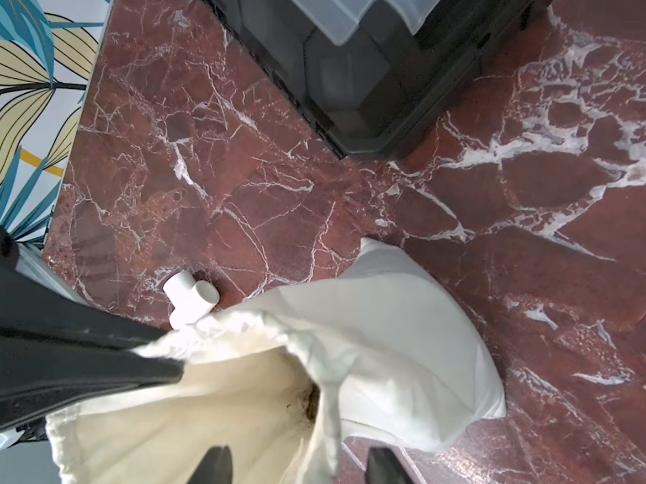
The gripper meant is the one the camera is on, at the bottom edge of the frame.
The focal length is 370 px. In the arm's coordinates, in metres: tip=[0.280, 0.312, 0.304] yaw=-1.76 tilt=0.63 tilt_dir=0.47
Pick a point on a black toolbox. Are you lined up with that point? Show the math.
Black toolbox: at (370, 101)
Where the gripper would land if lowered vertically: (423, 317)
Error right in the picture: about -0.013 m
Error up in the picture: about 0.138 m
Picture right, in the arm's axes = (cos(yaw), sin(yaw)) = (cos(-1.76), sin(-1.76)) = (-0.188, -0.982)
Picture up, in the arm's axes = (-sin(yaw), cos(yaw)) = (0.982, -0.188)
Move = error right * picture right + error up * picture up = -0.013 * (-0.188, -0.982) + 0.138 * (0.982, -0.188) = (0.138, -0.013) m
Goal = tip + move = (0.280, 0.312) + (0.138, -0.013) = (0.418, 0.299) m
Length of the move = sqrt(0.138^2 + (-0.013)^2) = 0.139 m
Lined up (within 0.02 m)? 0.139 >= 0.02, so no
